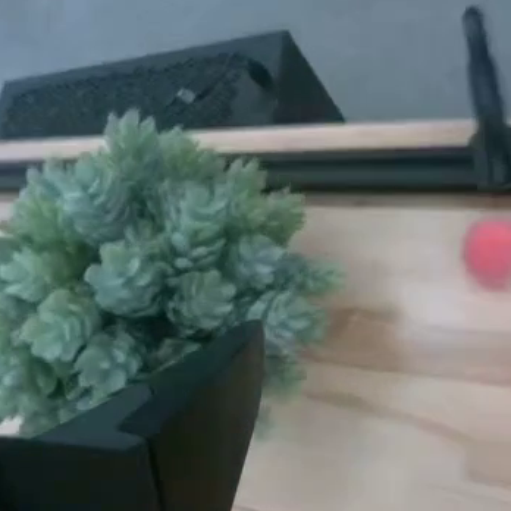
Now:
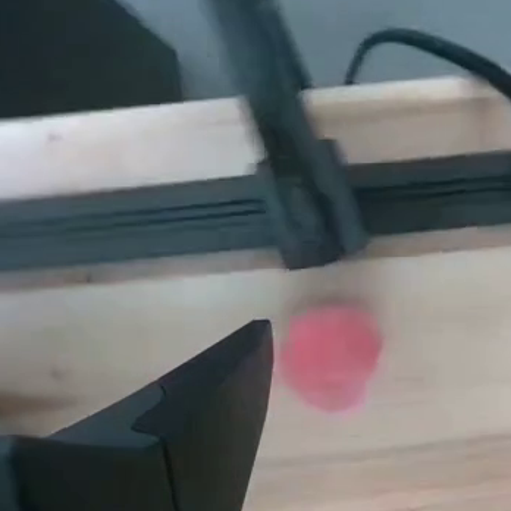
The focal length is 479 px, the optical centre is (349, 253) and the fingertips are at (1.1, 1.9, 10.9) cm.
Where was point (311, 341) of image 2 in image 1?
[485, 241]
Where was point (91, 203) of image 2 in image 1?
[374, 154]
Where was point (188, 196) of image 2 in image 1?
[433, 152]
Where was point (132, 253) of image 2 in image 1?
[390, 184]
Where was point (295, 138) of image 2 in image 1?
[500, 122]
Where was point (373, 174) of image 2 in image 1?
out of view
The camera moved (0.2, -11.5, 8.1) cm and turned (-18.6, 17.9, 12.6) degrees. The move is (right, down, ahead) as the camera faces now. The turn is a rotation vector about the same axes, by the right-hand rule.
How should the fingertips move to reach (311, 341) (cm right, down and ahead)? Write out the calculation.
In image 1: (485, 241)
Lens distortion: small
Without the rotation = (485, 241) rotated by (18.6, -17.9, -12.6) degrees = (312, 67)
Parallax in y = 67 − 341 = -274 px
Pixels from centre = 67 − 253 = -186 px
Depth = (focal length × move down − pixels from centre × move ahead) / parallax = (479 × (-11.5) − (-186) × 8.1) / (-274) = (-5508.5 − (-1506.6)) / (-274) = -4001.9 / (-274) = 14.6 cm
Right of the camera = (x − centre x) × depth / focal length = (311 − 349) × 14.6 / 479 = -1.2 cm
Down from the camera = (y − centre y) × depth / focal length = (341 − 253) × 14.6 / 479 = 2.7 cm
Offset = (right, down, depth) − fingertips = (-1.2, 2.7, 14.6) − (1.1, 1.9, 10.9) = (-2.3, 0.8, 3.7) cm
Between the fingers? no
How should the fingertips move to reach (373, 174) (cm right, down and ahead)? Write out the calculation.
In image 1: out of view, so can't triangulate
Depth by eye ≈ 12.8 cm
Right of the camera = (x − centre x) × depth / focal length = (373 − 349) × 12.8 / 479 = 0.6 cm
Down from the camera = (y − centre y) × depth / focal length = (174 − 253) × 12.8 / 479 = -2.1 cm
Offset = (right, down, depth) − fingertips = (0.6, -2.1, 12.8) − (1.1, 1.9, 10.9) = (-0.5, -4.0, 1.9) cm
Between the fingers? no
